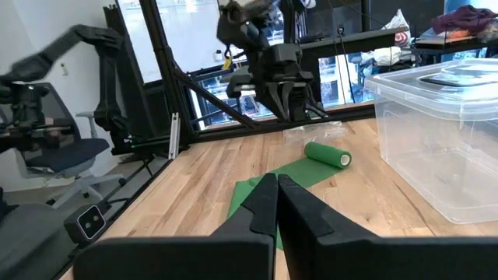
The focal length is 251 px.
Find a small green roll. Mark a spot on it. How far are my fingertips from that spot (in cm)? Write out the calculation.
Where the fingertips would meet: at (278, 184), depth: about 10.9 cm
Small green roll: at (327, 154), depth: about 49.2 cm
Forward = object depth - fingertip depth = 49.2 - 10.9 = 38.3 cm
Right of the fingertips: about 13.3 cm
Down from the fingertips: about 0.8 cm
Total distance = sqrt(forward^2 + right^2 + down^2) = sqrt(38.3^2 + 13.3^2 + 0.8^2) = 40.6 cm
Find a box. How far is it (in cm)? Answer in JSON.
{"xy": [444, 133], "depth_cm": 29.2}
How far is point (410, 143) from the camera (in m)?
0.367
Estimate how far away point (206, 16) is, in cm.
315.7
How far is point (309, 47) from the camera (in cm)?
100.8
